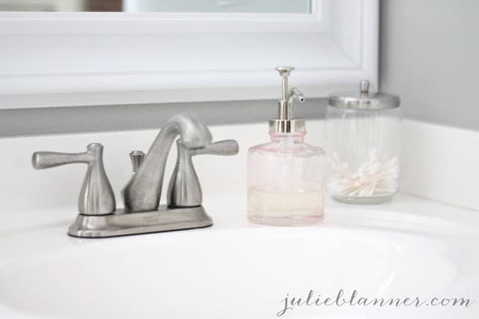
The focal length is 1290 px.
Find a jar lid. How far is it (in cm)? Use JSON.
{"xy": [364, 99], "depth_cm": 151.4}
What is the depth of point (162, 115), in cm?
152.7
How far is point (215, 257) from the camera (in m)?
1.375
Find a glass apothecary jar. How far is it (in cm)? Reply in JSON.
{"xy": [363, 145], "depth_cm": 154.6}
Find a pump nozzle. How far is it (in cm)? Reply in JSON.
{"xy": [287, 105], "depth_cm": 143.8}
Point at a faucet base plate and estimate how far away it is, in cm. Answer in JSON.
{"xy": [140, 222], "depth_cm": 138.6}
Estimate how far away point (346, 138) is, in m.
1.553
